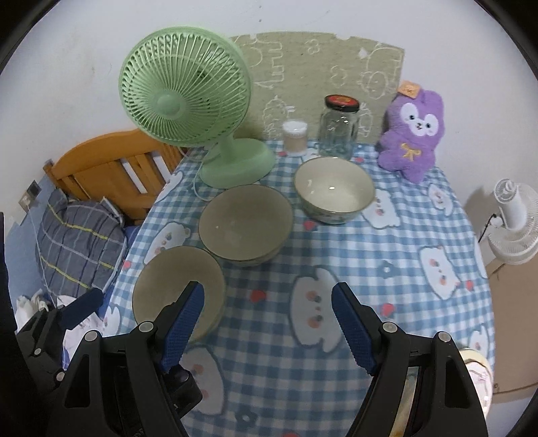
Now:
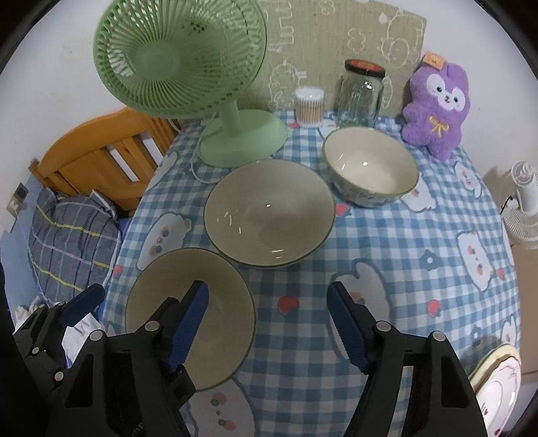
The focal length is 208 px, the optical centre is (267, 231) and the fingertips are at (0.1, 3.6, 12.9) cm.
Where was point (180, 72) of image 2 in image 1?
[187, 112]
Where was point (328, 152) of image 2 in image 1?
[298, 180]
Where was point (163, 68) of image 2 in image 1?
[173, 109]
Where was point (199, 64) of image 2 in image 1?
[202, 105]
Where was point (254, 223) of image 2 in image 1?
[237, 233]
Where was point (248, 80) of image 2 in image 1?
[238, 120]
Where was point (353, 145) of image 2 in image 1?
[322, 173]
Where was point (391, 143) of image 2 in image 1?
[356, 170]
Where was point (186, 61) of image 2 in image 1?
[191, 104]
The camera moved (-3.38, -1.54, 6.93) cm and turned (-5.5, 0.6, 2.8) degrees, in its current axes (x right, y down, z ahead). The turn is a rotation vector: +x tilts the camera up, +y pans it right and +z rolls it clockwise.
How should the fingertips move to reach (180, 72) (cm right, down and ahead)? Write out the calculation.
Same point in image 1: (187, 112)
Lens distortion: too large to triangulate
Estimated depth ≈ 15.0 cm
Right of the camera ≈ -8.7 cm
Down from the camera ≈ -16.0 cm
From the fingertips = (right, down, depth) - fingertips = (-8.7, -16.0, 15.0) - (0.1, 3.6, 12.9) = (-8.8, -19.6, 2.1) cm
Between the fingers? no
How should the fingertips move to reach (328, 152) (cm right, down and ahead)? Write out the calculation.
Same point in image 1: (298, 180)
Lens distortion: too large to triangulate
Estimated depth ≈ 23.2 cm
Right of the camera ≈ 7.5 cm
Down from the camera ≈ -9.5 cm
From the fingertips = (right, down, depth) - fingertips = (7.5, -9.5, 23.2) - (0.1, 3.6, 12.9) = (7.4, -13.1, 10.3) cm
Between the fingers? no
